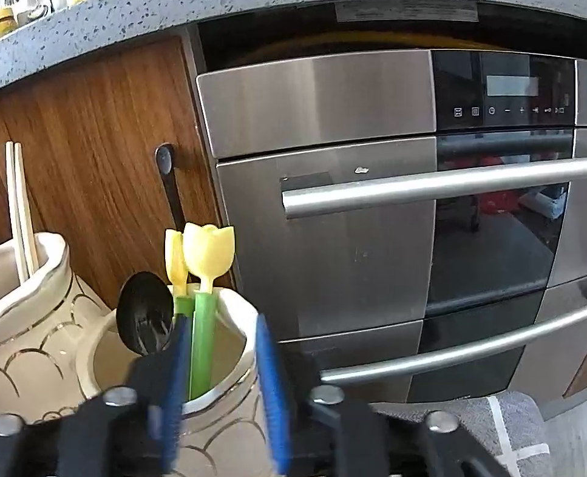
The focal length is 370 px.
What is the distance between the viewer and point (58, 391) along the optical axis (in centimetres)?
12.8

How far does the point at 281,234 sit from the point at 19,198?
0.231 m

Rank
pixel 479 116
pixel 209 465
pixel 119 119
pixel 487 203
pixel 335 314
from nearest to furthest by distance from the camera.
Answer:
pixel 209 465
pixel 119 119
pixel 479 116
pixel 487 203
pixel 335 314

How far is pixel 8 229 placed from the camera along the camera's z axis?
31.4cm

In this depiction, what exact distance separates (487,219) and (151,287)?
1.113ft

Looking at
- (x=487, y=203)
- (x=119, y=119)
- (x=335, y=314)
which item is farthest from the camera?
(x=335, y=314)

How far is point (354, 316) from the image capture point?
0.403 meters

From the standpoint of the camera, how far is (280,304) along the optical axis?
38.7 cm

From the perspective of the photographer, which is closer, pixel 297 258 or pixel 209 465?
pixel 209 465

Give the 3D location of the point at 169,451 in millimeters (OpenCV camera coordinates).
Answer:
(-24, 45, 66)

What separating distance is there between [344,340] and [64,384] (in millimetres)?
333

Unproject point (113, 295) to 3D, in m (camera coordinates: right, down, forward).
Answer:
(-0.191, 0.062, 0.365)

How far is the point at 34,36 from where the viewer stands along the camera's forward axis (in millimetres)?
209

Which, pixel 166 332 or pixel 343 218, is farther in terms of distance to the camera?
pixel 343 218

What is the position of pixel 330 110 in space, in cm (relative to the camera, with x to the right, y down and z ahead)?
(3.3, -10.4, 29.6)

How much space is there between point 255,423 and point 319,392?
0.219 feet

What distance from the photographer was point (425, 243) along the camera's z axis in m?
0.365

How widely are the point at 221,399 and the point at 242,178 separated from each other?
0.226 metres

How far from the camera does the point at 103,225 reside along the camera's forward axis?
0.325 meters

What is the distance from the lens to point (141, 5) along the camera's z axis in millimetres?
215

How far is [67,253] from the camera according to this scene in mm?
152

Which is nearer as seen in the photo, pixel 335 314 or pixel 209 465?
pixel 209 465

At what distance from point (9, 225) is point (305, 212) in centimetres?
30.8
